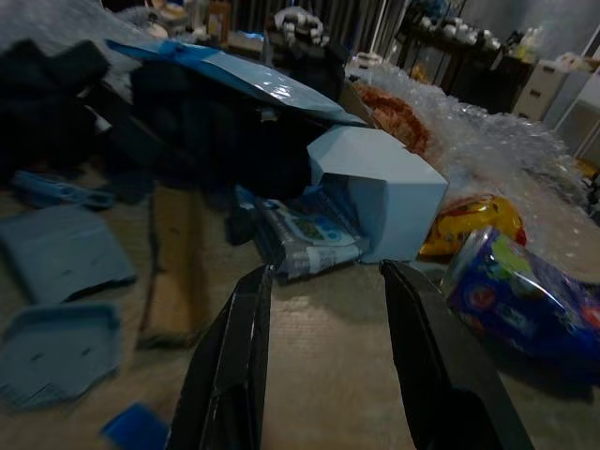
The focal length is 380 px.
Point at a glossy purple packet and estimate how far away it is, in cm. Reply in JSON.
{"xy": [524, 296], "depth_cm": 19.8}
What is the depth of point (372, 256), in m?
0.259
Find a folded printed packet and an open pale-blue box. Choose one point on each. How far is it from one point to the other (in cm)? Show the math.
Folded printed packet: pixel (309, 239), depth ≈ 25.3 cm
Open pale-blue box: pixel (380, 192), depth ≈ 24.0 cm
Offset in the image plane ≈ 5.3 cm
Depth offset = 25.3 − 24.0 = 1.3 cm
Total distance = √(offset in the image plane² + depth offset²) = √(5.3² + 1.3²) = 5.5 cm
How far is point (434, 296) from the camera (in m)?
0.086
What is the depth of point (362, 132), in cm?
30.1
